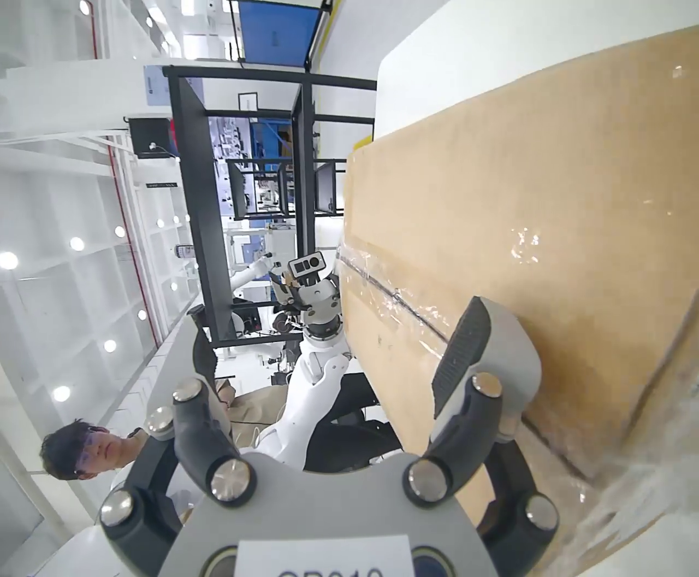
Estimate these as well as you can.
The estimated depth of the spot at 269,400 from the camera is 36.5 in.
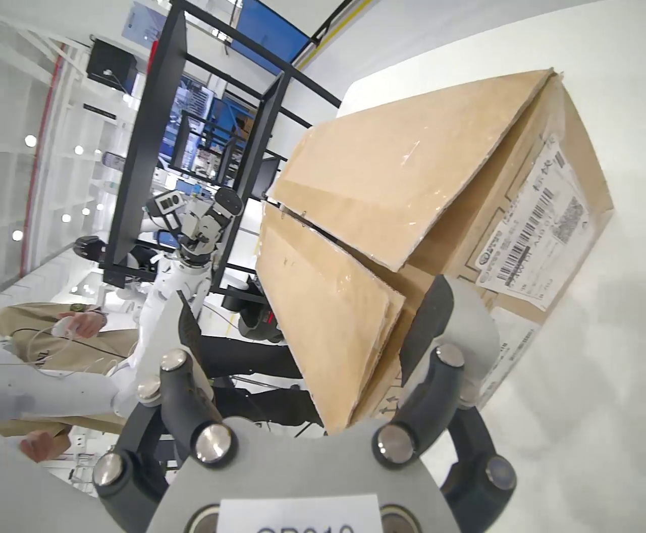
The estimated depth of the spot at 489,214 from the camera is 4.8 in.
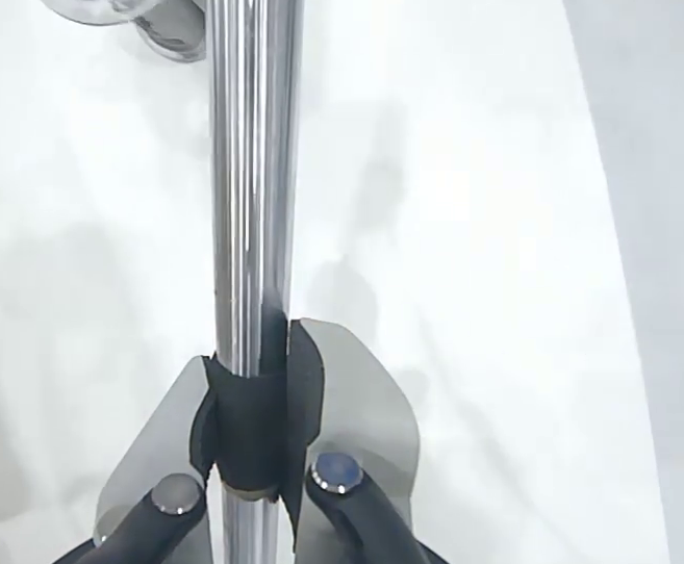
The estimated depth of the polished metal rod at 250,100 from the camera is 3.4 in.
